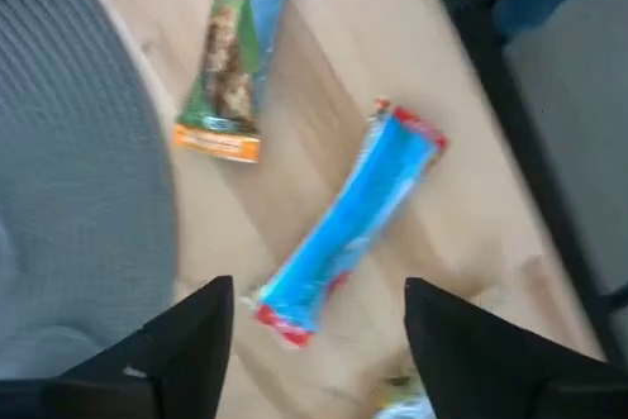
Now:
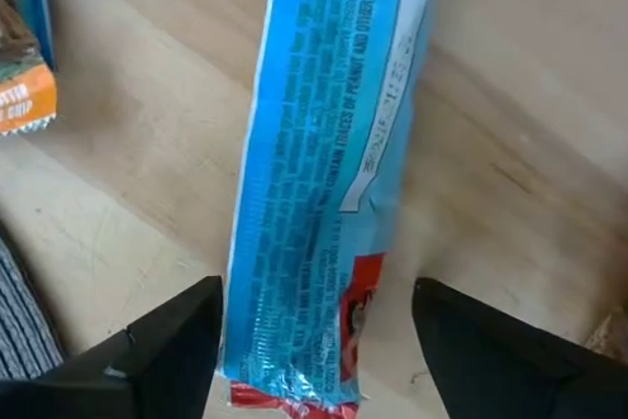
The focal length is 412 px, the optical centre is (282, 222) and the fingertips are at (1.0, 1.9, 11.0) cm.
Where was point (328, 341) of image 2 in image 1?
[318, 298]
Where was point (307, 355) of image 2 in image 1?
[307, 301]
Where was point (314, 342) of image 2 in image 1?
[312, 297]
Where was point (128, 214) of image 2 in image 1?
[242, 213]
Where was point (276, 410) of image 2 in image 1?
[276, 327]
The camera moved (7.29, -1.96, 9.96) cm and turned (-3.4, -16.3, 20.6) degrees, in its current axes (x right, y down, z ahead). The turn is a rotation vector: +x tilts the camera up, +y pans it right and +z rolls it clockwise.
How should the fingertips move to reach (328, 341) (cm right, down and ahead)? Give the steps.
Same point in image 1: (318, 298)
Lens distortion: small
Corrected for the turn = (318, 298) rotated by (3.4, 16.3, -20.6) degrees = (462, 238)
Parallax in x = 462 - 328 = 134 px
Pixels from centre = 462 - 282 = 180 px
Depth = (focal length * move right - pixels from centre * move ahead) / parallax = (412 * 7.29 - 180 * 9.96) / 134 = (3003.48 - 1792.8) / 134 = 1210.68 / 134 = 9.0 cm
Right of the camera = (x - centre x) * depth / focal length = (328 - 282) * 9.0 / 412 = 1.0 cm
Down from the camera = (y - centre y) * depth / focal length = (341 - 222) * 9.0 / 412 = 2.6 cm
From the fingertips = (right, down, depth) - fingertips = (1.0, 2.6, 9.0) - (1.0, 1.9, 11.0) = (0.0, 0.7, -2.0) cm
Between the fingers? yes
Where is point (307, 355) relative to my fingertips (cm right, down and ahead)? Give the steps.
Same point in image 1: (307, 301)
Lens distortion: small
Corrected for the turn = (307, 301) rotated by (3.4, 16.3, -20.6) degrees = (451, 244)
Parallax in x = 451 - 307 = 144 px
Pixels from centre = 451 - 282 = 169 px
Depth = (focal length * move right - pixels from centre * move ahead) / parallax = (412 * 7.29 - 169 * 9.96) / 144 = (3003.48 - 1683.24) / 144 = 1320.24 / 144 = 9.2 cm
Right of the camera = (x - centre x) * depth / focal length = (307 - 282) * 9.2 / 412 = 0.6 cm
Down from the camera = (y - centre y) * depth / focal length = (355 - 222) * 9.2 / 412 = 3.0 cm
From the fingertips = (right, down, depth) - fingertips = (0.6, 3.0, 9.2) - (1.0, 1.9, 11.0) = (-0.4, 1.1, -1.8) cm
Between the fingers? yes
